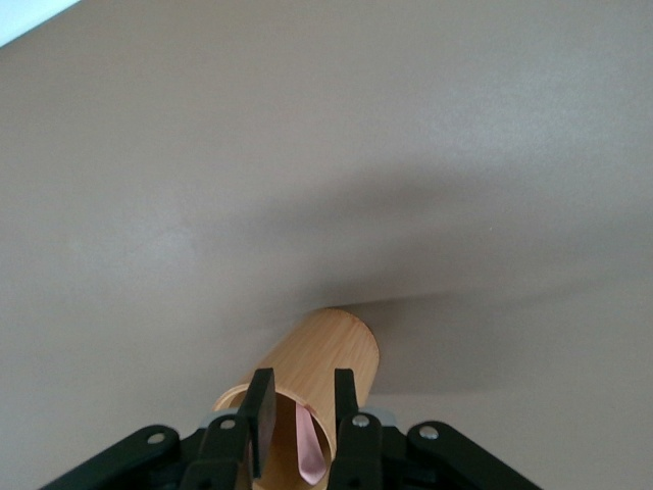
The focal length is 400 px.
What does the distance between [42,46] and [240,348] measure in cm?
34.3

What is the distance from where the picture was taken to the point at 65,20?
1.175 feet

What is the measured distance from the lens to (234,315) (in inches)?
14.51

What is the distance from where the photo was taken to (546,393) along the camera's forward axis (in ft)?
0.986

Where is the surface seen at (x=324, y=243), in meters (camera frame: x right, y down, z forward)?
(-0.003, -0.003, 0.328)

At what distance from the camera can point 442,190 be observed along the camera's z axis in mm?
293

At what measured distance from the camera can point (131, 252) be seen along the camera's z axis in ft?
1.275

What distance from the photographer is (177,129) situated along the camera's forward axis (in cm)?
34.7

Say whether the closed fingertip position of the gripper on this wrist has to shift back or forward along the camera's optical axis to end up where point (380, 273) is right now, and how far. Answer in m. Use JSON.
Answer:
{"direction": "forward", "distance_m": 0.156}

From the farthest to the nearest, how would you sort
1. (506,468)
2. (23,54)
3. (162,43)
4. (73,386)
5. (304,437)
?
1. (73,386)
2. (23,54)
3. (162,43)
4. (304,437)
5. (506,468)

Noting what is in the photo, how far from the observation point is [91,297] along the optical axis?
416mm

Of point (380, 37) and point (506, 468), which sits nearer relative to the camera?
point (506, 468)

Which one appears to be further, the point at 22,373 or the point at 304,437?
the point at 22,373

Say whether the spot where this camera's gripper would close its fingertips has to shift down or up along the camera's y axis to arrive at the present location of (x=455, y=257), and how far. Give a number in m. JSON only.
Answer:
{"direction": "up", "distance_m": 0.051}

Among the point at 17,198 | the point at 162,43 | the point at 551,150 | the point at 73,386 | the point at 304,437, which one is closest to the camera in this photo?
the point at 304,437

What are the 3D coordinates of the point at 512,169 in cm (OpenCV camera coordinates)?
(12.9, -5.4, 27.7)

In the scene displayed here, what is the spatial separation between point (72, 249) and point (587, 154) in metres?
0.470

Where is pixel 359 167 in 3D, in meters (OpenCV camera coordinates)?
(0.024, -0.061, 0.307)

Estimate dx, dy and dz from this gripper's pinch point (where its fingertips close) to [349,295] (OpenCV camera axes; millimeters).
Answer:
(28, -19, 168)

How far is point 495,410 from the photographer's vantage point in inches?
12.38

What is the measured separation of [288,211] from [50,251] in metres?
0.281

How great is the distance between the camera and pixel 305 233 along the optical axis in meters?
0.331

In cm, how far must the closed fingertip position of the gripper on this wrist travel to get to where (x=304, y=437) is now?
9.6

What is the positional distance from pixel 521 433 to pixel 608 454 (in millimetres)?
60

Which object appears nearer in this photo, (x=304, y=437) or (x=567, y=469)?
(x=304, y=437)

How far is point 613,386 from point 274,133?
320 mm

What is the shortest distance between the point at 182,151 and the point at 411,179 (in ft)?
0.665
